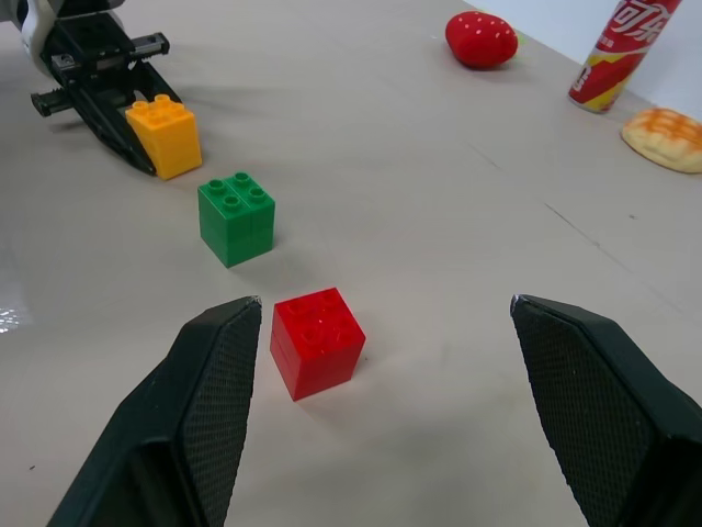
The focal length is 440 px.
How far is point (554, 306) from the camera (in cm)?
8.7
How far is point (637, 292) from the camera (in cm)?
28.9
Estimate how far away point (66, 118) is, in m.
0.302
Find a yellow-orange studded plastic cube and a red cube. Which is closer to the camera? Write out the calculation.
Yellow-orange studded plastic cube: at (165, 125), depth ≈ 25.4 cm
Red cube: at (318, 339), depth ≈ 17.3 cm
Compare the depths: 17.3 < 25.4
Closer: red cube
